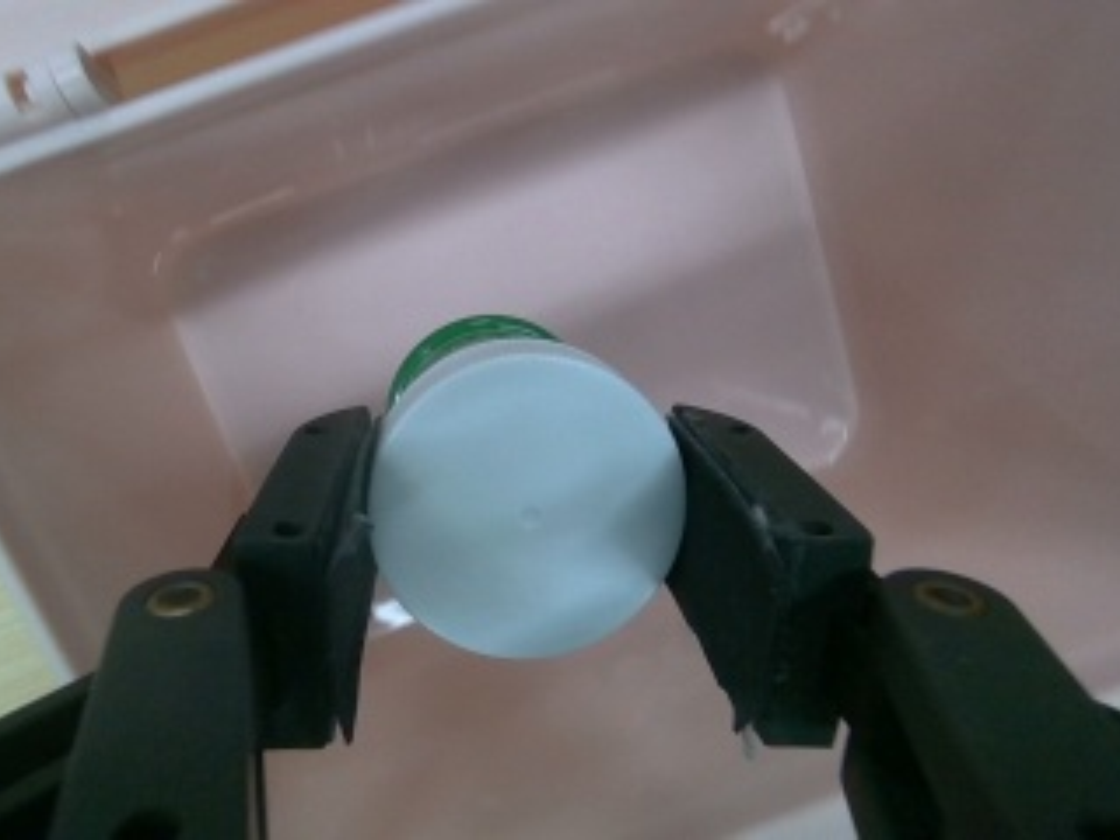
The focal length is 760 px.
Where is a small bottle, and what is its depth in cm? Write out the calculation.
Pixel: (526, 477)
Edge pixels: (382, 428), (667, 570)
Span in pixels = √((667 - 382)² + (570 - 428)²) = 318 px
Actual span ≈ 4.0 cm
Depth = focal length × actual span / span in pixels = 760 × 4.0 / 318 = 9.6 cm
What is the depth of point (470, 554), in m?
0.095
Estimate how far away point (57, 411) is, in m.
0.148
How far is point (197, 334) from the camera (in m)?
0.235
